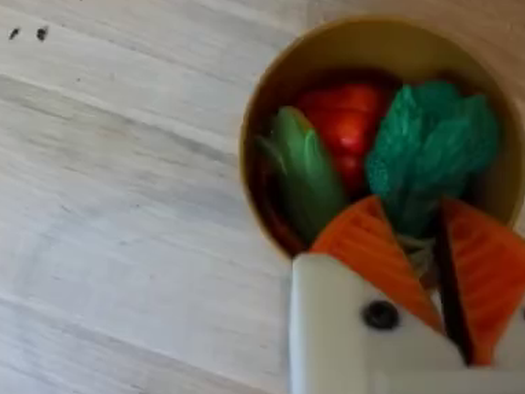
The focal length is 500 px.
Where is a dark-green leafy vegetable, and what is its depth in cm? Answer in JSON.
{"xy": [439, 147], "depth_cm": 24.0}
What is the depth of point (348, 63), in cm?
28.2
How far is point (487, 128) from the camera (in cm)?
24.1
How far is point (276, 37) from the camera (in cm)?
34.8
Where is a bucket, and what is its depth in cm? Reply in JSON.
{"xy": [253, 126], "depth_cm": 24.8}
